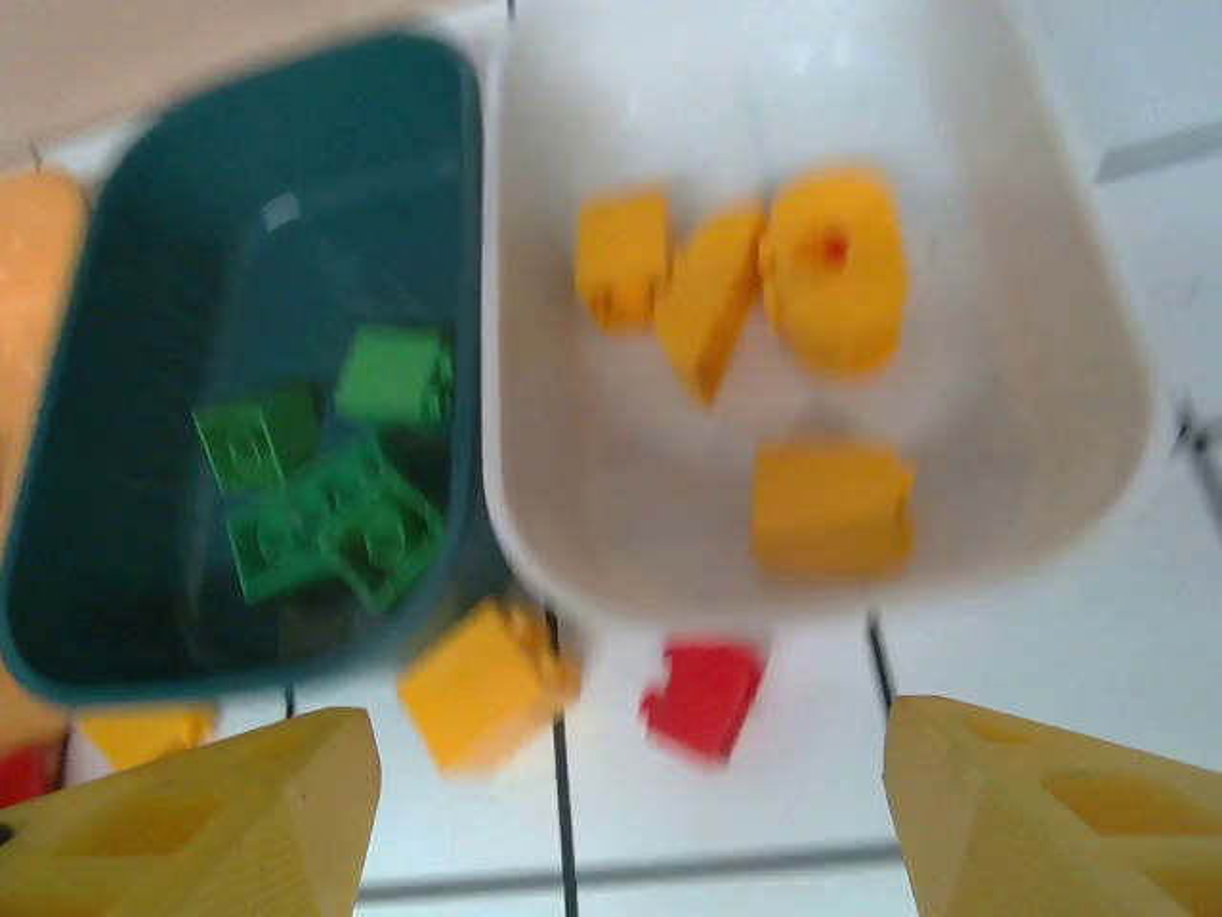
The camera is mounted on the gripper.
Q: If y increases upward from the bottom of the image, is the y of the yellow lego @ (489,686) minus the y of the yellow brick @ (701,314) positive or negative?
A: negative
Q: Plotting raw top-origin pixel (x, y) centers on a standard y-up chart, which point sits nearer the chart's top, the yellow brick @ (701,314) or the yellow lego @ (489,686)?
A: the yellow lego
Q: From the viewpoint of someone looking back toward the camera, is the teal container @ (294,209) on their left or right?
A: right
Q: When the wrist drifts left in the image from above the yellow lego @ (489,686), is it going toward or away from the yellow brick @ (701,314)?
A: away from
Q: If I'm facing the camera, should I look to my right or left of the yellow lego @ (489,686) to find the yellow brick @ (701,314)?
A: left
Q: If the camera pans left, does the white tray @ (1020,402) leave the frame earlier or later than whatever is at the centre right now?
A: earlier
